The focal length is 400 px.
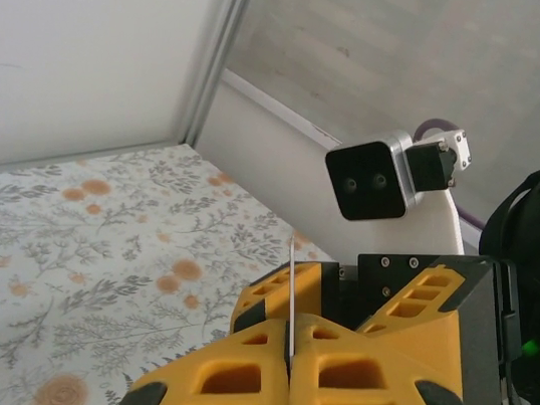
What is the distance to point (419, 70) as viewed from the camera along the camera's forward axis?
0.670 metres

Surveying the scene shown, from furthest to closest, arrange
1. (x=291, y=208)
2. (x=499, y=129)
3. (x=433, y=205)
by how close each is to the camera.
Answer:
(x=291, y=208) > (x=499, y=129) > (x=433, y=205)

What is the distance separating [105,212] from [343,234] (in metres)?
0.466

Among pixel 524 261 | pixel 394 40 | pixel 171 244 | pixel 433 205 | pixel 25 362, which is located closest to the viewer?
pixel 433 205

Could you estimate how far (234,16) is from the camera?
0.764 metres

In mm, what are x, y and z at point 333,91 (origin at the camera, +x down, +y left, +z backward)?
(-217, -125, -765)

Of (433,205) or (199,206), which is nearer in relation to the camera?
(433,205)

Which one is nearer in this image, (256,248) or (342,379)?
(342,379)

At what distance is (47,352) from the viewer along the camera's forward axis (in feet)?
1.267

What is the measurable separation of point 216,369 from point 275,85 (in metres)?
0.811

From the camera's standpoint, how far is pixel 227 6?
0.771 metres

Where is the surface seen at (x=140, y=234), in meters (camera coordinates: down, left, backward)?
(0.045, 0.185, -0.569)

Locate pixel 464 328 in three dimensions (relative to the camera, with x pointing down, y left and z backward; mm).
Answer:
(40, -62, -124)

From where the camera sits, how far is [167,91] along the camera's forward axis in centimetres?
82.1

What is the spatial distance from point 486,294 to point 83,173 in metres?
0.621

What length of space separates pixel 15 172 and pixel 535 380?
638 mm

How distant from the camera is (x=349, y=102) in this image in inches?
29.65

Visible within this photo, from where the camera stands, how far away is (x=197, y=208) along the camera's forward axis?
67.9cm

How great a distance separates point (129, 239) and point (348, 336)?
20.37 inches

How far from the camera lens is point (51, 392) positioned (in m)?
0.360

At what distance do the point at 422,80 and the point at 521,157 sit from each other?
0.204 metres

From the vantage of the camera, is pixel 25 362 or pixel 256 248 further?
pixel 256 248

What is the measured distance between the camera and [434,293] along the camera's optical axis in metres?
0.141
